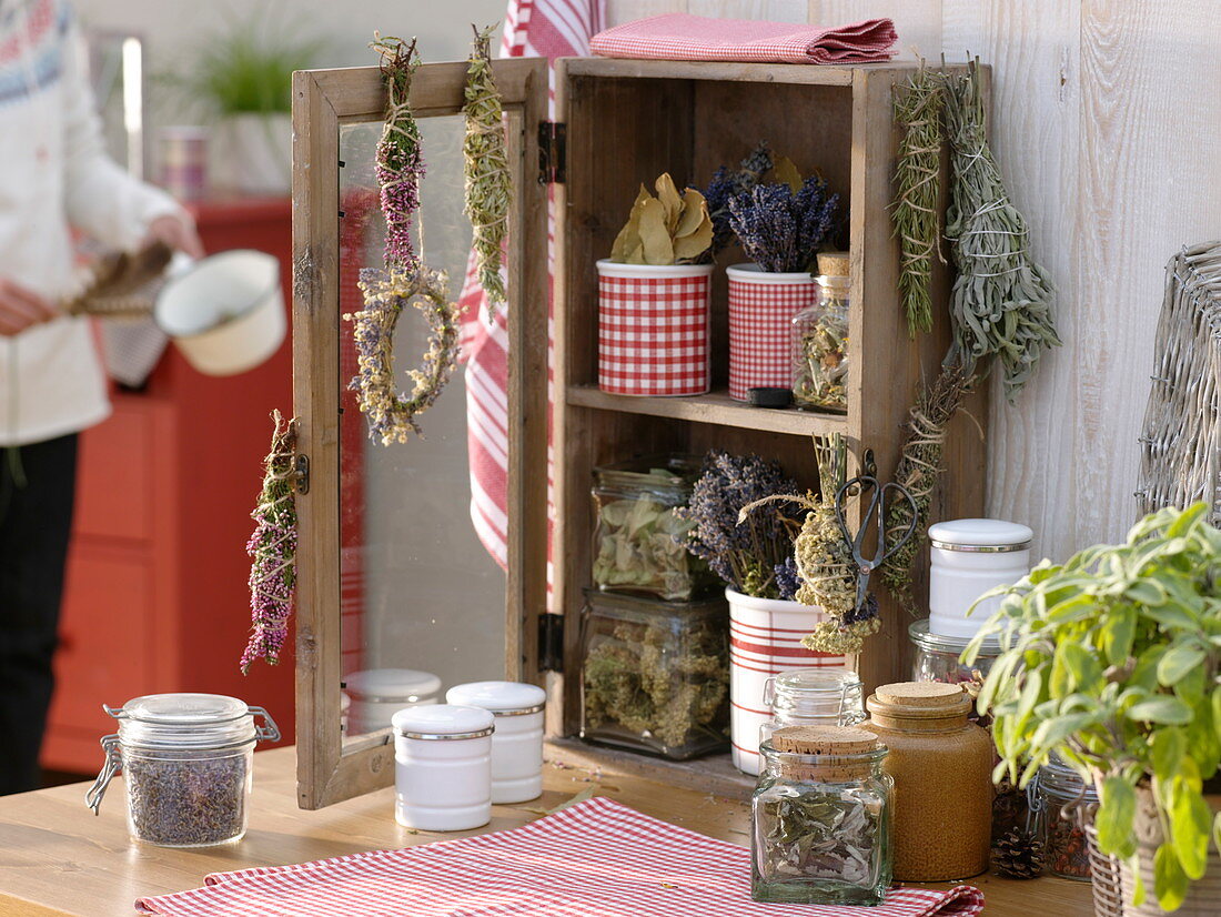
Of the spot at (773, 765) and the spot at (574, 208), the camera is closer to the spot at (773, 765).
The distance from the camera to the brown ceramic jar near (935, 779) comes out to 1.99 m.
The hanging dried herb bundle near (990, 252) has a depth from the camera of 2.15 m.
From where the picture was taken, the spot at (426, 675) is about 2.27 m away.
Measured in 3D, the distance from the hanging dried herb bundle near (990, 252) to the brown ceramic jar near (935, 779) is 0.43 m.
The z-distance from the camera to the spot at (1068, 72) is 2.17 m.
Going straight from the spot at (1068, 72) to the spot at (574, 208) covers 0.43 m.
